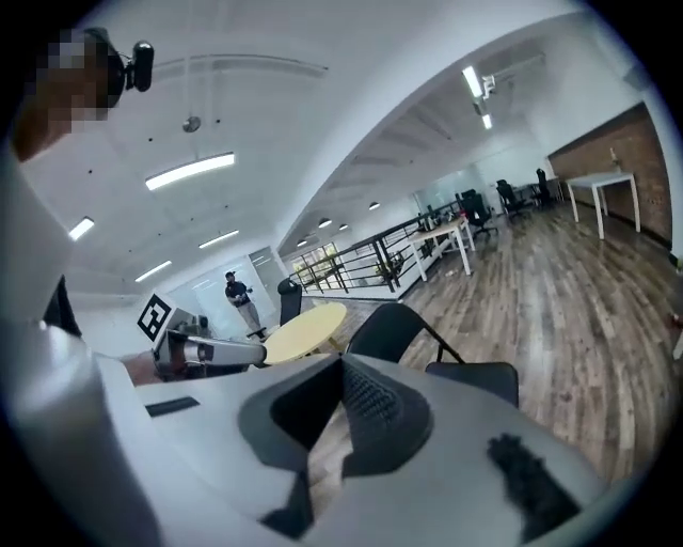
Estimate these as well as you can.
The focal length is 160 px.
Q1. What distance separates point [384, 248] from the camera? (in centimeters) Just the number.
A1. 238.7

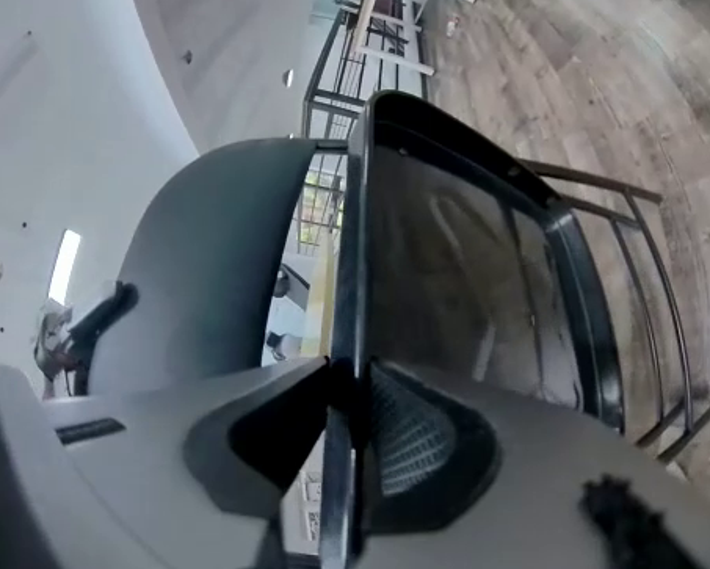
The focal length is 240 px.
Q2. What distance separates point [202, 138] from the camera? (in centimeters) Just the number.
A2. 196.0

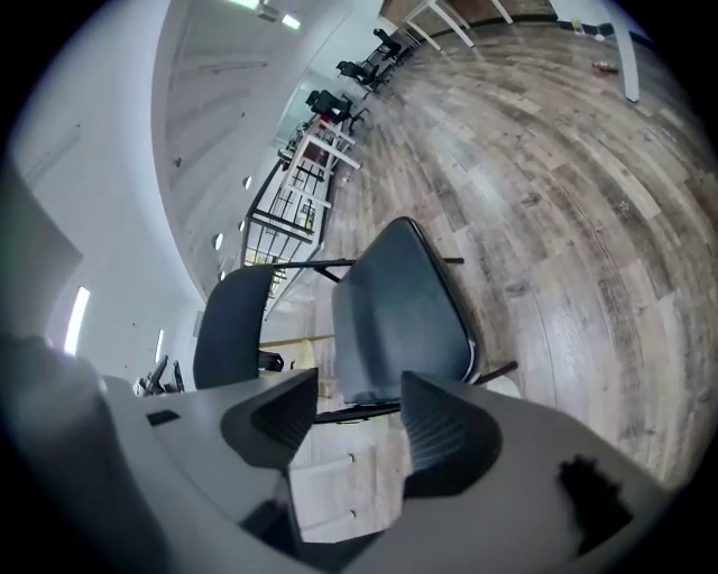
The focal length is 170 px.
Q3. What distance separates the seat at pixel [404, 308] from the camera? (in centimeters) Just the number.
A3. 32.0

